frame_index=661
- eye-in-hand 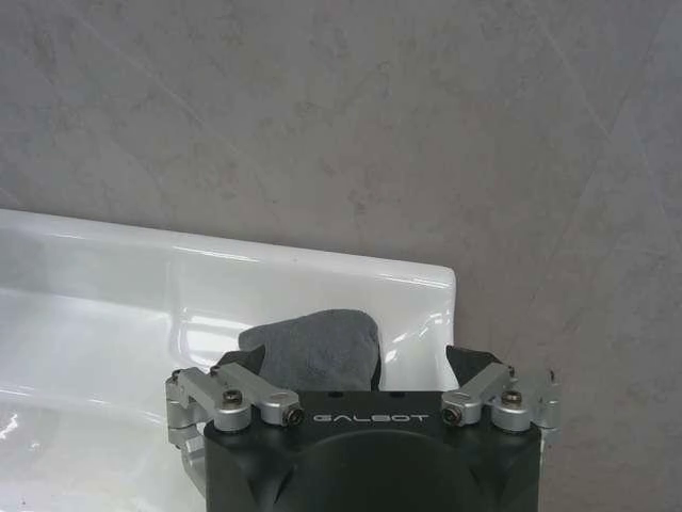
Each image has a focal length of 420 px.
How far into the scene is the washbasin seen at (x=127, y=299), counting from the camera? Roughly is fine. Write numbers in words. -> Thirty-five centimetres.
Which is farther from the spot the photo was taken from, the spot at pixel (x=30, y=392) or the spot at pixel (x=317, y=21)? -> The spot at pixel (x=30, y=392).
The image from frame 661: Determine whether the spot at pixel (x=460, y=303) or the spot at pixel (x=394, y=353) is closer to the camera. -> The spot at pixel (x=394, y=353).
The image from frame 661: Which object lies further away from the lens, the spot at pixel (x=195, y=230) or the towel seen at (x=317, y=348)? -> The spot at pixel (x=195, y=230).
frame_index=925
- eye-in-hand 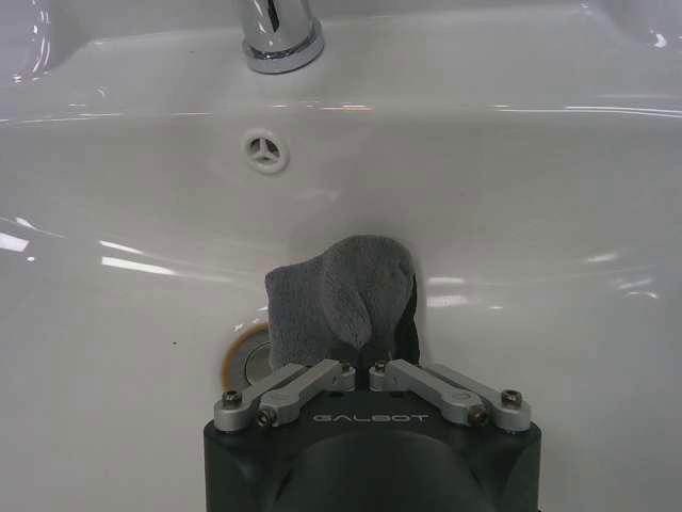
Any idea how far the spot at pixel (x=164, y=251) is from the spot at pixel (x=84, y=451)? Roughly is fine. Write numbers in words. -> Fourteen centimetres.
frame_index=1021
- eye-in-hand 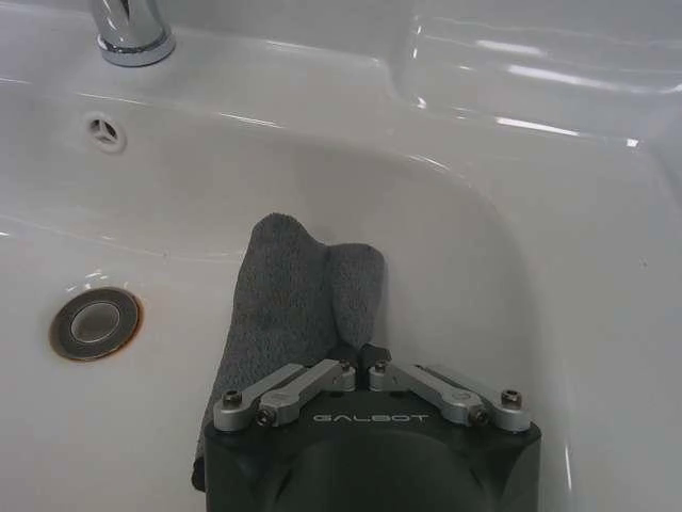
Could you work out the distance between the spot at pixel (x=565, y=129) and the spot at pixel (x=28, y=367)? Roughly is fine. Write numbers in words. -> Thirty-nine centimetres.
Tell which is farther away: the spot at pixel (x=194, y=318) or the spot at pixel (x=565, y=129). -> The spot at pixel (x=194, y=318).
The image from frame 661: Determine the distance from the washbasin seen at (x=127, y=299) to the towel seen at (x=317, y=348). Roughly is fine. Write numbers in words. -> Nineteen centimetres.
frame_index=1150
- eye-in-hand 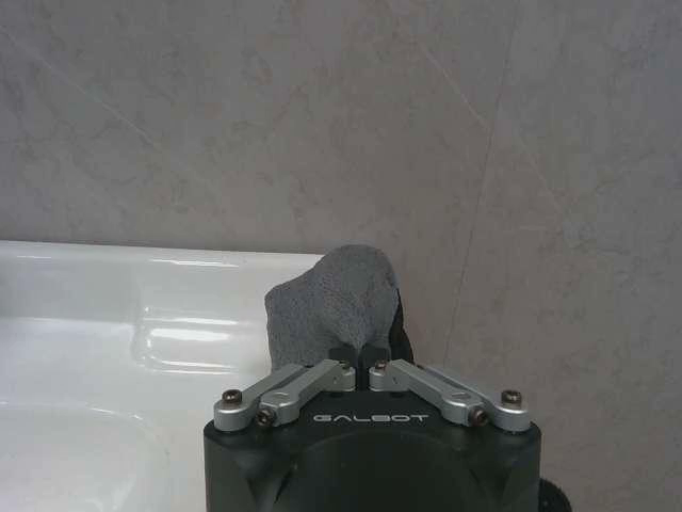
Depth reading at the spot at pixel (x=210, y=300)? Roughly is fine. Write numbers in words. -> Thirty-six centimetres.
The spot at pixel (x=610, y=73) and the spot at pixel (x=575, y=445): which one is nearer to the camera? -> The spot at pixel (x=610, y=73).
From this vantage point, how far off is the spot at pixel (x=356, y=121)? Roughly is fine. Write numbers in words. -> Thirty-three centimetres.
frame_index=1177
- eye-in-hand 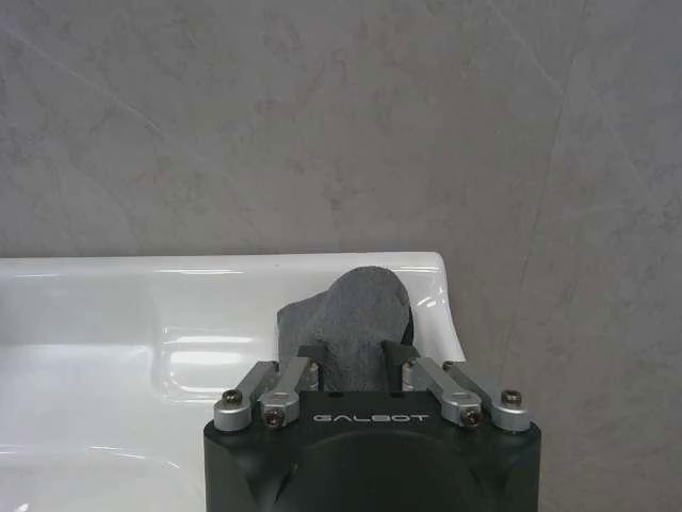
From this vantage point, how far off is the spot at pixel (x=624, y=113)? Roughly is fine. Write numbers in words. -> Twenty-eight centimetres.
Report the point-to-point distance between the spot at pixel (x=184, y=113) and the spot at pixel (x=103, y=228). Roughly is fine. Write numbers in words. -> Eleven centimetres.
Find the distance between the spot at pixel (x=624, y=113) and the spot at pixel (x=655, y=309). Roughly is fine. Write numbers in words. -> Nineteen centimetres.
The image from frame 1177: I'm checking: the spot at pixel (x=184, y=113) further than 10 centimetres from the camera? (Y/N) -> Y.
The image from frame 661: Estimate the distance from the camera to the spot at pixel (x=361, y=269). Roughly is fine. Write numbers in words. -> Thirty-two centimetres.
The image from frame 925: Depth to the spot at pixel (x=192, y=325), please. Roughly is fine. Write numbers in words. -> Twenty-nine centimetres.
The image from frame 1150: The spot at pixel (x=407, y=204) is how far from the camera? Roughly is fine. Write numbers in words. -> Thirty-seven centimetres.
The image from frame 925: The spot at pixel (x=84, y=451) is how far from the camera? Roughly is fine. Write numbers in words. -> Twenty-five centimetres.
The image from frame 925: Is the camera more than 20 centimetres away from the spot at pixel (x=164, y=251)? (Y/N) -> Y.
